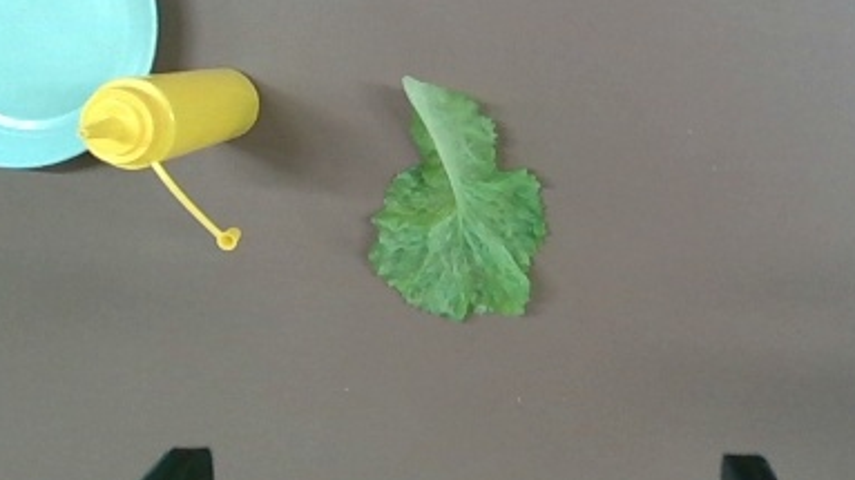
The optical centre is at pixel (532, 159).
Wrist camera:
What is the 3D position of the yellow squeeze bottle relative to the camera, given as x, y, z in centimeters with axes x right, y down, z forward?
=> -19.2, -1.9, 43.1
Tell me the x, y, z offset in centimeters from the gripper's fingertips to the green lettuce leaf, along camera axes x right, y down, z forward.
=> -3.6, -1.9, 40.2
